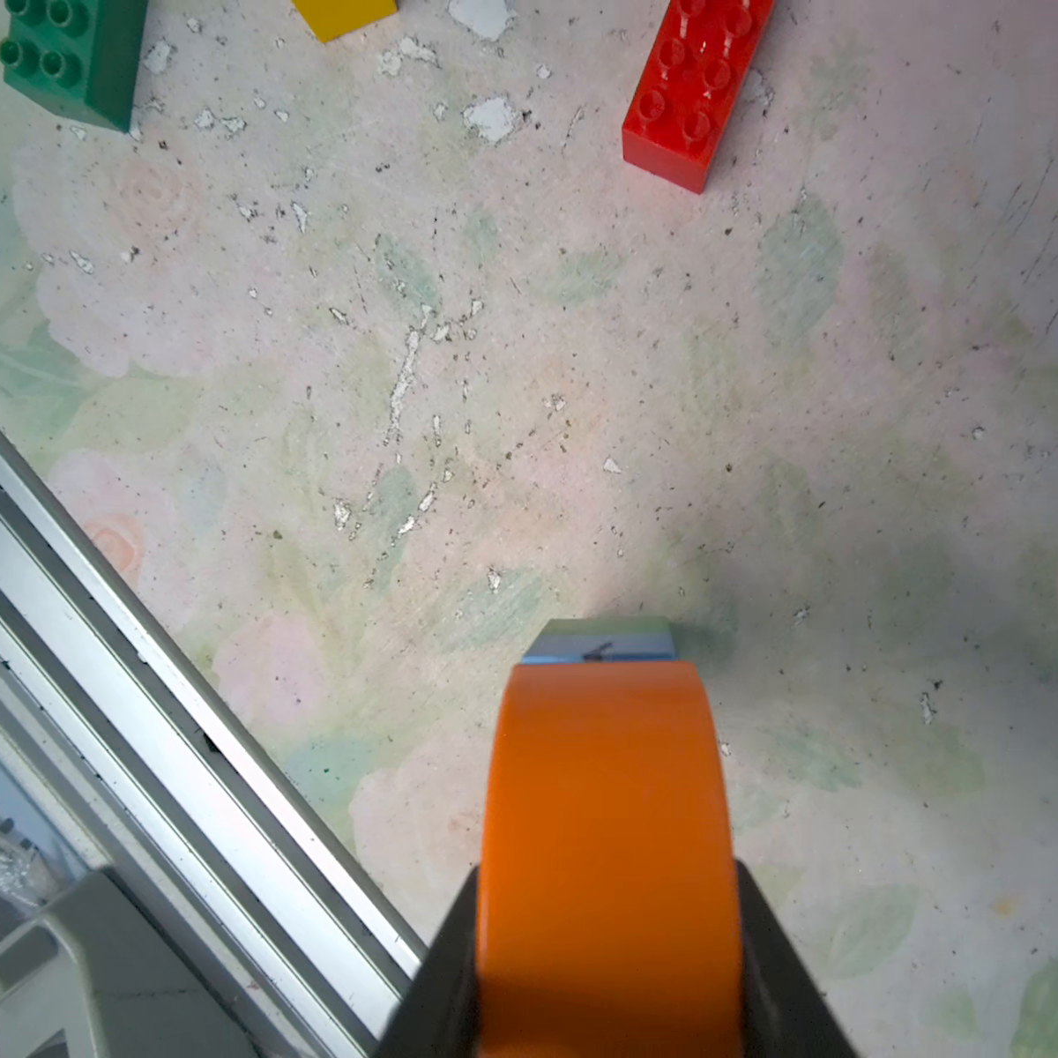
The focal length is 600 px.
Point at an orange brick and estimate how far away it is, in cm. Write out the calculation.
Location: (606, 823)
Edge pixels: (482, 859), (733, 859)
Span in the image = 733 - 482 = 251 px
Physical span ~ 3.1 cm
Distance = focal length * physical span / span in the image = 600 * 3.1 / 251 = 7.4 cm
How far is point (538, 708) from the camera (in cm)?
8.7
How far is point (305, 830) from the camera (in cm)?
25.3
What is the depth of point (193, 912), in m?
0.259
